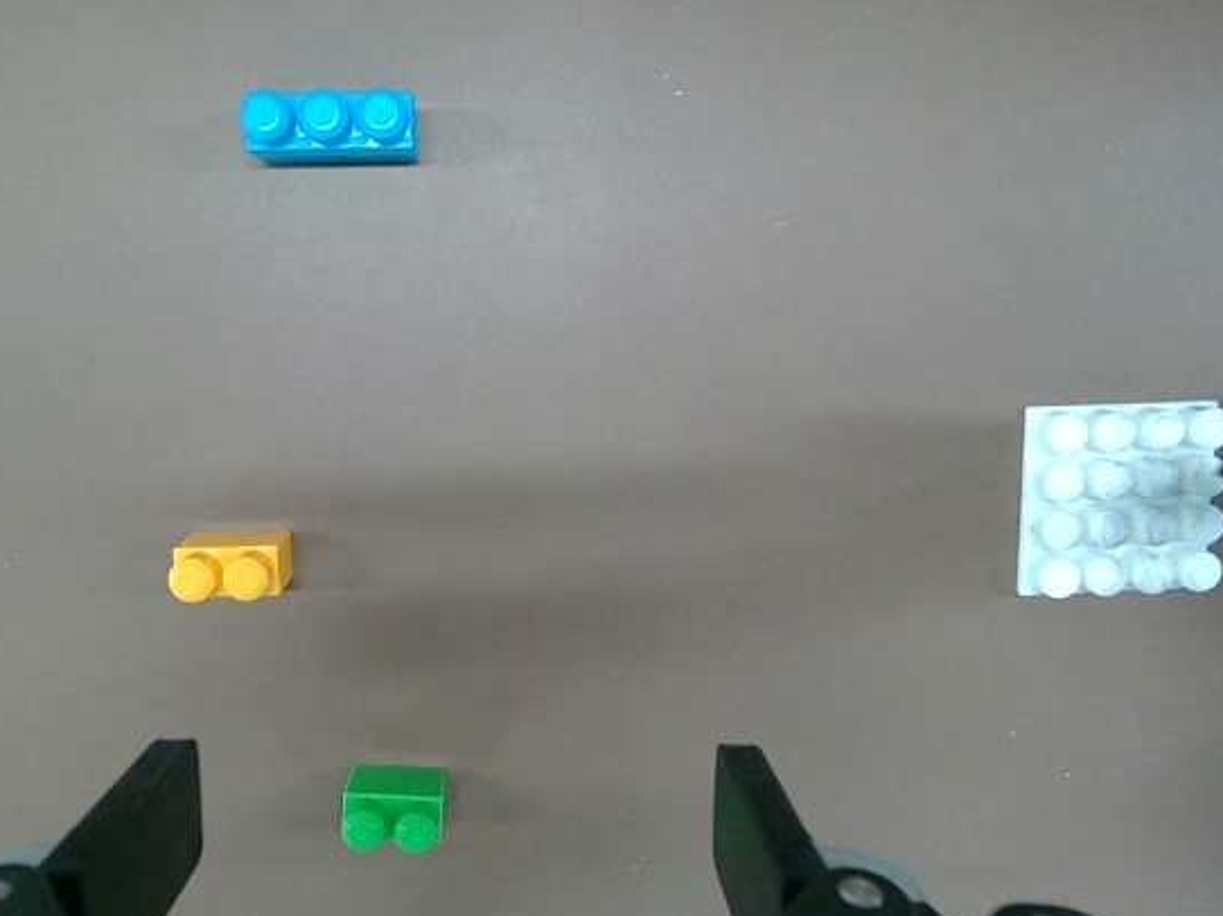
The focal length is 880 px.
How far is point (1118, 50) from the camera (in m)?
0.54
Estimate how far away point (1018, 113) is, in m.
0.54
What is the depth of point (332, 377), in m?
0.55
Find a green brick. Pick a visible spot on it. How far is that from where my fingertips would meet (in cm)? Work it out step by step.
Where the fingertips would meet: pixel (462, 764), depth ~ 16.4 cm
Green brick: pixel (391, 802), depth ~ 55.0 cm
Forward = object depth - fingertip depth = 55.0 - 16.4 = 38.6 cm
Right of the fingertips ~ -6.9 cm
Down from the fingertips ~ 17.0 cm
Distance = sqrt(forward**2 + right**2 + down**2) = sqrt(38.6**2 + (-6.9)**2 + 17.0**2) = 42.7 cm
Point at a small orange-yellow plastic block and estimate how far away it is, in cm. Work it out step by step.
Position in the image: (217, 565)
Edges: (172, 569), (291, 565)
Size in pixels = sqrt((291 - 172)**2 + (569 - 565)**2) = 119 px
Real size ~ 6.9 cm
Distance = focal length * real size / size in pixels = 880 * 6.9 / 119 = 51.0 cm
